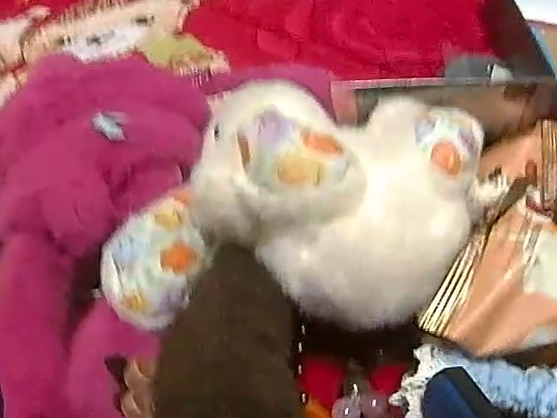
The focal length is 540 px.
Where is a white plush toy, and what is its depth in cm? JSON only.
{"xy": [356, 218], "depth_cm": 12.0}
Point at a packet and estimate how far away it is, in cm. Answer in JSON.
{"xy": [522, 293], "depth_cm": 11.9}
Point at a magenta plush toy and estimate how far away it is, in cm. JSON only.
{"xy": [89, 143], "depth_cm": 17.2}
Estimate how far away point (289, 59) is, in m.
0.314
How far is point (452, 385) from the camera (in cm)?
9.1
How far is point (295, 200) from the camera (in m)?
0.122
